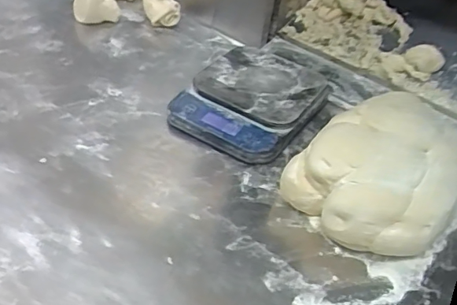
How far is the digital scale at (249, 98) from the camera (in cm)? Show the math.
Edges: (167, 122), (330, 89)
True size: about 22.1 cm
Size in the image = sqrt((330 - 167)^2 + (122 - 89)^2) = 166 px
Focal length: about 500 px
Distance from the camera = focal length * true size / size in the image = 500 * 22.1 / 166 = 66.6 cm
